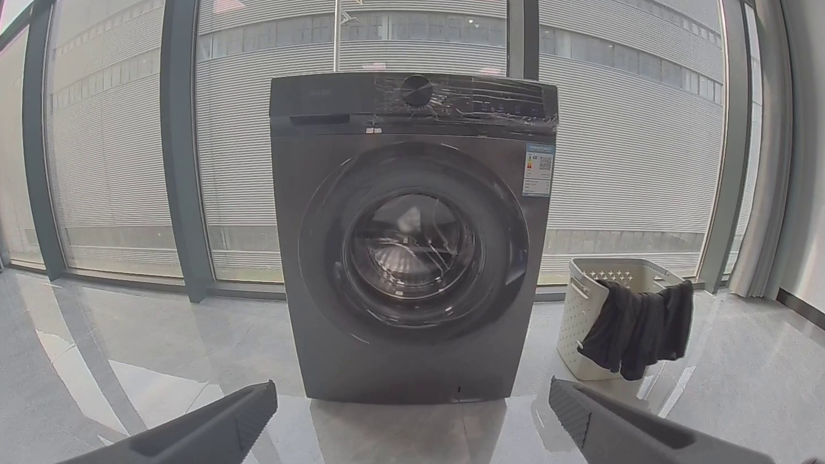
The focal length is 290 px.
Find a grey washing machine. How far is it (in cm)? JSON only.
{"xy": [412, 184], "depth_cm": 57.0}
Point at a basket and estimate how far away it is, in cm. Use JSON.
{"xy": [584, 300], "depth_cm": 79.1}
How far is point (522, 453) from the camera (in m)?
0.590
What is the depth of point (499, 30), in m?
1.024
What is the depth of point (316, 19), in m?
1.008
